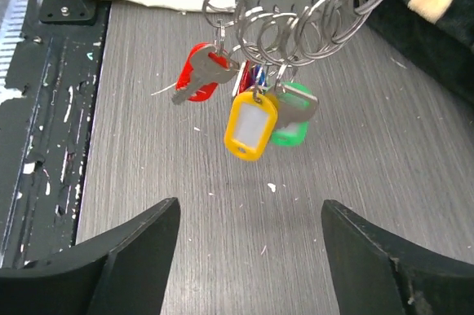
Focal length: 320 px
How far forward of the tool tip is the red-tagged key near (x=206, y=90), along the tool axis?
Along where the gripper points, the separation between its tips and the red-tagged key near (x=206, y=90) is 0.076 meters.
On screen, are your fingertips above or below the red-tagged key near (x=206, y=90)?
The fingertips appear below the red-tagged key near (x=206, y=90) in the photo.
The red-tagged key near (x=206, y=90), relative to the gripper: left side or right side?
The lateral correction needed for the red-tagged key near (x=206, y=90) is to the left.
